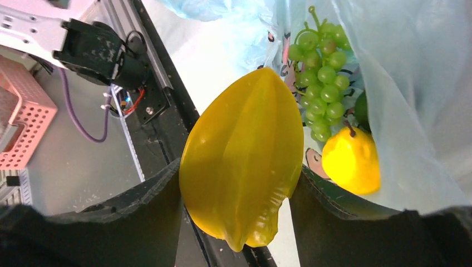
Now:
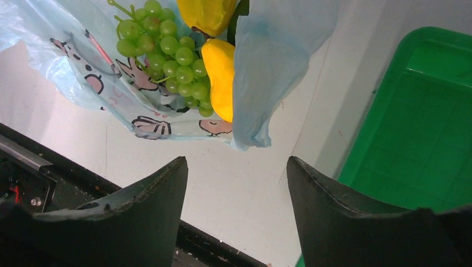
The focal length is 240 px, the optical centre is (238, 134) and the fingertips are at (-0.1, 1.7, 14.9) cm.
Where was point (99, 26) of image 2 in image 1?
[295, 25]
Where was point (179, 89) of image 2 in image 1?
[307, 112]
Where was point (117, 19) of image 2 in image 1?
[305, 26]
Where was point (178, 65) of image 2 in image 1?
[320, 97]
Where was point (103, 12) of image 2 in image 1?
[305, 15]
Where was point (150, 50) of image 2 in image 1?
[309, 66]
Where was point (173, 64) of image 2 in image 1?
[317, 91]
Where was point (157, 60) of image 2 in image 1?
[309, 78]
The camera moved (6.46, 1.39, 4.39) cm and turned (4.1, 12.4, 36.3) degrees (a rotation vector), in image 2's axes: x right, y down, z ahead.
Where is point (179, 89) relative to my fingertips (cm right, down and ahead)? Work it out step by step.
Same point in image 1: (307, 112)
Lens distortion: small
Corrected for the turn = (307, 112) rotated by (-4.1, -12.4, -36.3) degrees = (236, 109)
Parallax in x = 236 − 179 = 57 px
Pixels from centre = 236 − 238 = -2 px
Depth = (focal length × move right − pixels from centre × move ahead) / parallax = (240 × 6.46 − (-2) × 4.39) / 57 = (1550.4 − (-8.78)) / 57 = 1559.18 / 57 = 27.4 cm
Right of the camera = (x − centre x) × depth / focal length = (179 − 238) × 27.4 / 240 = -6.7 cm
Down from the camera = (y − centre y) × depth / focal length = (89 − 134) × 27.4 / 240 = -5.1 cm
From the fingertips = (right, down, depth) − fingertips = (-6.7, -5.1, 27.4) − (-0.1, 1.7, 14.9) = (-6.6, -6.8, 12.5) cm
Between the fingers? no
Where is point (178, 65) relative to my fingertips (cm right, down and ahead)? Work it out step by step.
Same point in image 1: (320, 97)
Lens distortion: small
Corrected for the turn = (320, 97) rotated by (-4.1, -12.4, -36.3) degrees = (237, 91)
Parallax in x = 237 − 178 = 59 px
Pixels from centre = 237 − 238 = -1 px
Depth = (focal length × move right − pixels from centre × move ahead) / parallax = (240 × 6.46 − (-1) × 4.39) / 59 = (1550.4 − (-4.39)) / 59 = 1554.79 / 59 = 26.4 cm
Right of the camera = (x − centre x) × depth / focal length = (178 − 238) × 26.4 / 240 = -6.6 cm
Down from the camera = (y − centre y) × depth / focal length = (65 − 134) × 26.4 / 240 = -7.6 cm
From the fingertips = (right, down, depth) − fingertips = (-6.6, -7.6, 26.4) − (-0.1, 1.7, 14.9) = (-6.5, -9.3, 11.5) cm
Between the fingers? no
